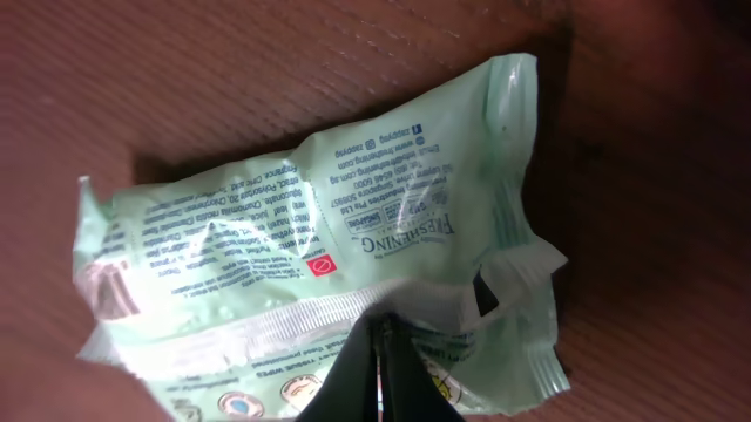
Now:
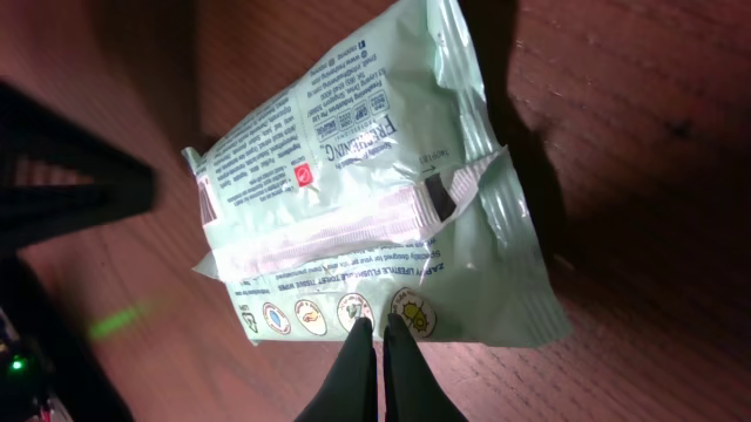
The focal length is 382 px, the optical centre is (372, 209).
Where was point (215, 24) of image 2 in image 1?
[74, 27]
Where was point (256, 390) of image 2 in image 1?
out of view
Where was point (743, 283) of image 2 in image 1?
[643, 276]
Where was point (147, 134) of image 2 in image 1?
out of view
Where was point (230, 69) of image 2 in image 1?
[102, 85]
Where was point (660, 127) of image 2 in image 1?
[577, 150]
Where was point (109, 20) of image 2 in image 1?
out of view
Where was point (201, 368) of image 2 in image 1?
out of view
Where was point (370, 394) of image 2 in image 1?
on the gripper
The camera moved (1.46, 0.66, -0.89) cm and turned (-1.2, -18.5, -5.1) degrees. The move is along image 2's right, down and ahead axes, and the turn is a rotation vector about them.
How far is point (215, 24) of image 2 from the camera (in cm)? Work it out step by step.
In image 1: (74, 27)
Lens distortion: small
Corrected for the turn = (74, 27) rotated by (1.2, 18.5, 5.1) degrees = (249, 30)
Disparity in x = 249 - 215 = 34 px
Pixels from centre = 249 - 372 = -123 px
Depth = (focal length × move right - pixels from centre × move ahead) / disparity = (382 × 1.46 - (-123) × (-0.89)) / 34 = (557.72 - 109.47) / 34 = 448.25 / 34 = 13.2 cm
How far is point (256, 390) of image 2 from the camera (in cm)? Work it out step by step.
In image 1: out of view, so can't triangulate
Depth ≈ 18.4 cm
